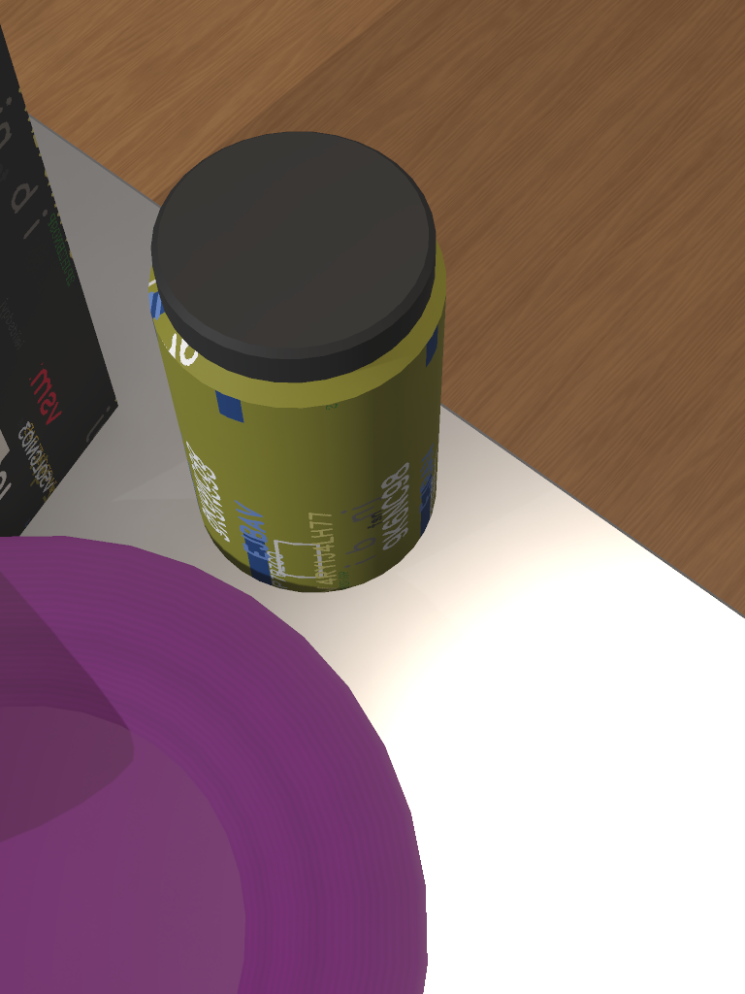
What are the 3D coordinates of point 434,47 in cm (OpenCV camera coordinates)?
(6.5, -47.3, 156.3)

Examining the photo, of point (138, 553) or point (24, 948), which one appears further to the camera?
point (138, 553)

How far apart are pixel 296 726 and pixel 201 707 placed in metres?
0.032

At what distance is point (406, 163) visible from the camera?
4.881ft

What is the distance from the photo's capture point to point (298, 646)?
0.468 meters

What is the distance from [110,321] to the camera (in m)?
0.551

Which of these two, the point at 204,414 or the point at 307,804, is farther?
the point at 307,804

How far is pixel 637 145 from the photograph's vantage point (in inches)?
58.86

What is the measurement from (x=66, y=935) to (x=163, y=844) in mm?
38

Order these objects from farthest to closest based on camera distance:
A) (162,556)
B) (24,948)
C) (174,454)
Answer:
1. (174,454)
2. (162,556)
3. (24,948)

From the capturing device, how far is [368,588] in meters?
0.498

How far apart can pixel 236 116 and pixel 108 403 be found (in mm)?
1058

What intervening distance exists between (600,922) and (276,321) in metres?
0.206

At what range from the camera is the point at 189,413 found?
419 mm

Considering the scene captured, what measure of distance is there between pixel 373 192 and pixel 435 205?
1.086m

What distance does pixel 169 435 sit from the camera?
1.731 ft

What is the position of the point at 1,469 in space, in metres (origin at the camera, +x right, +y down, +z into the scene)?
(-0.119, -0.009, 0.476)

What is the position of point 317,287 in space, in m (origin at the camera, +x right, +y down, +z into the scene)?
(-0.014, -0.054, 0.383)

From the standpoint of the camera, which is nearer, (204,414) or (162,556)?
(204,414)

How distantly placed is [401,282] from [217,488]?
10.0 cm

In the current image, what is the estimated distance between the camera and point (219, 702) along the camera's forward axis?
46.8 cm

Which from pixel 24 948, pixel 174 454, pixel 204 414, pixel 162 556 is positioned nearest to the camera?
pixel 204 414

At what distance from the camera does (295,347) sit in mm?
374
